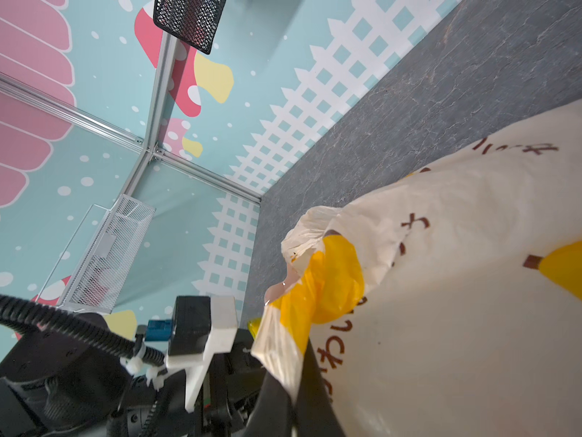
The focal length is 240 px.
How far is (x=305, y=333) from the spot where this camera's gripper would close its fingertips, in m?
0.02

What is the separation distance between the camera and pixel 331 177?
22.49 inches

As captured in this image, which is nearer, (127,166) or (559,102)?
(559,102)

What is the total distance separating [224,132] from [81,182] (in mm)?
420

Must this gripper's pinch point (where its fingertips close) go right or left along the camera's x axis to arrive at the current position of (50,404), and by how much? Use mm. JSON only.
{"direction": "left", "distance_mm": 169}

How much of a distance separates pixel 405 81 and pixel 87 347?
564 millimetres

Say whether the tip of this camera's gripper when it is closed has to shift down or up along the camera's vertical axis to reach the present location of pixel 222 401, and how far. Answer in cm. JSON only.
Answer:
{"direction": "down", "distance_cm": 9.6}

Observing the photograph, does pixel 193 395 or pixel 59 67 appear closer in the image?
pixel 193 395

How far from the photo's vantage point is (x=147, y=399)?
0.705ft

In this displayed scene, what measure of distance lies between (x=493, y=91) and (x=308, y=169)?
1.426ft

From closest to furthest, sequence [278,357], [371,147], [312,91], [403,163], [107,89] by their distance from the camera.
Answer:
[278,357]
[403,163]
[371,147]
[312,91]
[107,89]

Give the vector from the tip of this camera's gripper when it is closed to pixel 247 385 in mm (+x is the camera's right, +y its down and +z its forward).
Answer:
(-39, 91, 127)

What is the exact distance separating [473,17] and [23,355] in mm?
647

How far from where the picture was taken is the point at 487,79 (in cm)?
31.9

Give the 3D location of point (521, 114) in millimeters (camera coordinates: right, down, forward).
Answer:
(265, -112, 272)

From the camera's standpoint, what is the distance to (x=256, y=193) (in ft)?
3.28

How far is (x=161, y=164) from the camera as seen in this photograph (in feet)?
2.79

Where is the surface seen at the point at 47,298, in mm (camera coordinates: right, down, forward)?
(-565, 173, 587)

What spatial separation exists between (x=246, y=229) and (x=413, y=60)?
71.9 centimetres

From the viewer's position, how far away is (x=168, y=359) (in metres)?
0.17

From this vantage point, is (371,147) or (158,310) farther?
(158,310)

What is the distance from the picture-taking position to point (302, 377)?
71 millimetres

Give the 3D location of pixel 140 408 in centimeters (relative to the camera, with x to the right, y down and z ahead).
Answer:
(-12.5, 14.7, 21.2)

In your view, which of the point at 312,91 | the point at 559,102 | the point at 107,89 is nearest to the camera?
the point at 559,102

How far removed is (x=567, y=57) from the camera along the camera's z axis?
0.25 meters

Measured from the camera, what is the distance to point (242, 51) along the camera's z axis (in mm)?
553

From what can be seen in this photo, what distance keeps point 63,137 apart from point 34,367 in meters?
0.78
